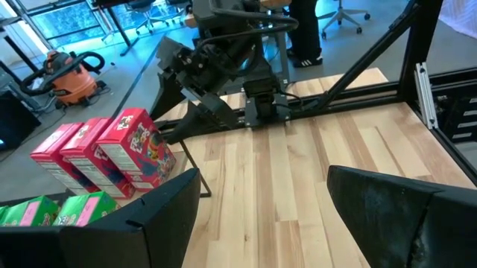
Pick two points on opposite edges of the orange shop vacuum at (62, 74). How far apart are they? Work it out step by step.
Real span: about 69.5 cm
Endpoints: (62, 106), (63, 52)
Span in pixels = sqrt((63 - 62)^2 + (106 - 52)^2) = 54 px
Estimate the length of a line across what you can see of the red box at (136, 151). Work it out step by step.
Real span: about 7.8 cm
Endpoints: (118, 167), (159, 133)
Span in pixels = sqrt((159 - 118)^2 + (167 - 133)^2) = 53 px
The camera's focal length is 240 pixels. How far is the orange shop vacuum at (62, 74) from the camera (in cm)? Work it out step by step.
Distance = focal length * real span / span in pixels = 240 * 69.5 / 54 = 308.9 cm
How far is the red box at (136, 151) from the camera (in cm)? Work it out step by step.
Distance = focal length * real span / span in pixels = 240 * 7.8 / 53 = 35.3 cm
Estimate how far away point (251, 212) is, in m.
0.502
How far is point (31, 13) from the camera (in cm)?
368.5
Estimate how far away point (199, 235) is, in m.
0.491
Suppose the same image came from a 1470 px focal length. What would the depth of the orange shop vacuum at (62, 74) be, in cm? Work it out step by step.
Distance = focal length * real span / span in pixels = 1470 * 69.5 / 54 = 1891.9 cm
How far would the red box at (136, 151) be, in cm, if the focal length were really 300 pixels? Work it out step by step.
Distance = focal length * real span / span in pixels = 300 * 7.8 / 53 = 44.2 cm
